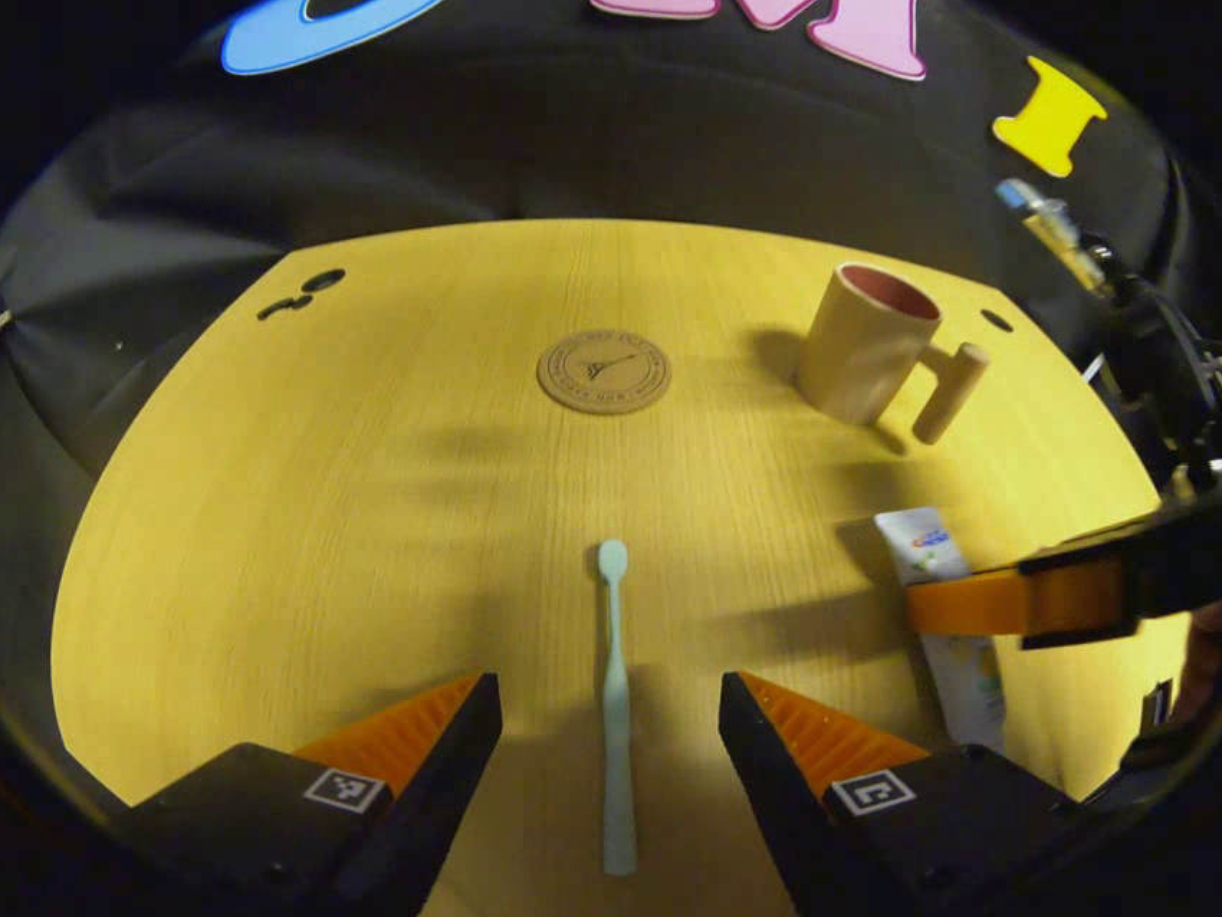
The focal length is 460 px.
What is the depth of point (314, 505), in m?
0.230
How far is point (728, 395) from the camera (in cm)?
30.5
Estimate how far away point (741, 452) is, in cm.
27.4
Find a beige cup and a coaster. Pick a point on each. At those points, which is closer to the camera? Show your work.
Beige cup: at (874, 328), depth ≈ 22.5 cm
Coaster: at (605, 371), depth ≈ 31.0 cm
Comparison: 22.5 < 31.0
Closer: beige cup
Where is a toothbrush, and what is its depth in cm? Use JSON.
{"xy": [611, 554], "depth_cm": 22.0}
